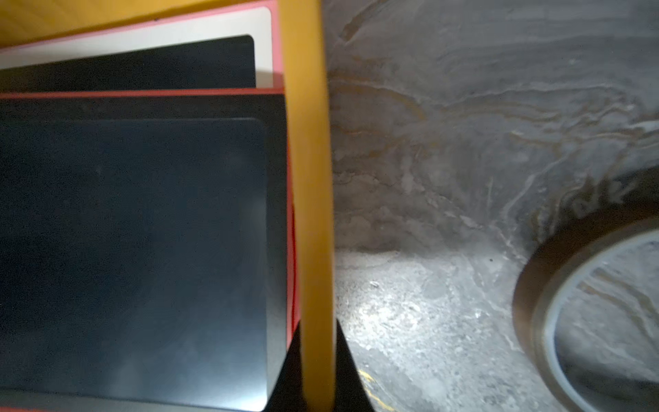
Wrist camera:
The distance between the lens and point (475, 19) is 8.9 centimeters.
In the depth comparison of point (361, 361) and point (353, 393), the closer one is point (353, 393).
Of point (465, 81) and point (226, 367), the one nearer the lens is point (465, 81).
The distance between the lens and point (424, 27) is 9.4 centimeters.
The estimated depth of point (357, 56) from the camera is 10.3 centimeters.
